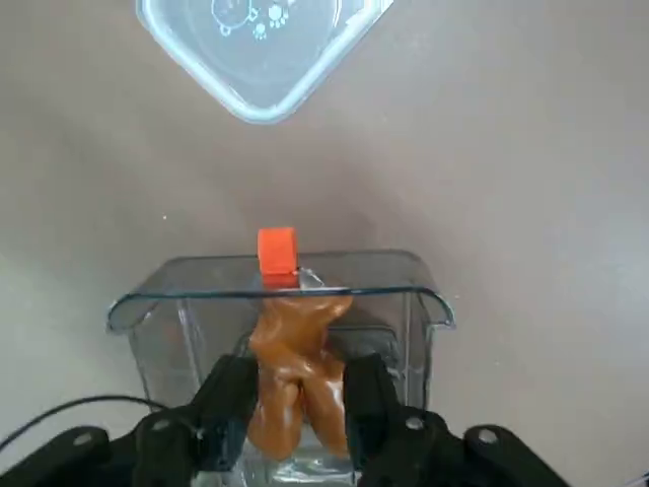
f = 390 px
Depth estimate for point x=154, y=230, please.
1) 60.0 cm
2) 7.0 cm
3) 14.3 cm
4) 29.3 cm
4

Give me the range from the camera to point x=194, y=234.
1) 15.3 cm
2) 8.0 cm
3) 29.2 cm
3

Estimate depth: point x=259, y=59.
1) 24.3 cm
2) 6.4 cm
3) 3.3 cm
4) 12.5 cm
1

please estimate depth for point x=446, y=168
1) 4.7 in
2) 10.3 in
2

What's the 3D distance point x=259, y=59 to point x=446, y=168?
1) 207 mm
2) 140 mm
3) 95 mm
2

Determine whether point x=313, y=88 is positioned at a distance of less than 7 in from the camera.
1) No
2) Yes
1

